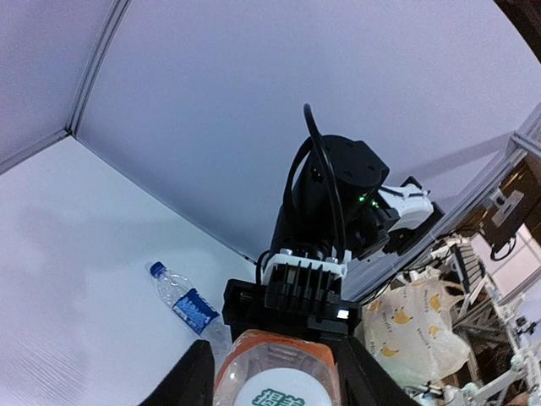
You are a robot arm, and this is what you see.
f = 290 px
**Question:** Camera-to-spot at (244,17) range?
A) 82.6 centimetres B) 53.7 centimetres
**Answer:** B) 53.7 centimetres

**Question:** Along the viewing direction, how far away is the spot at (132,112)?
A) 131.2 centimetres B) 256.4 centimetres C) 34.4 centimetres D) 67.2 centimetres
**Answer:** D) 67.2 centimetres

**Question:** The spot at (304,27) closer than 29 centimetres to the lens?
A) No B) Yes
**Answer:** A) No

**Question:** distance camera the spot at (98,314)
A) 43.5 centimetres B) 21.9 centimetres
**Answer:** A) 43.5 centimetres

**Question:** What's the depth of the spot at (75,112) in this frame?
A) 67.1 centimetres B) 145.6 centimetres
**Answer:** A) 67.1 centimetres

**Question:** Is the gap between the camera and the spot at (71,140) smaller than 50 centimetres?
A) No B) Yes
**Answer:** A) No

**Question:** How far off is the spot at (206,97) from whoever took this picture?
A) 206.9 centimetres B) 63.4 centimetres C) 373.7 centimetres D) 114.5 centimetres
**Answer:** B) 63.4 centimetres

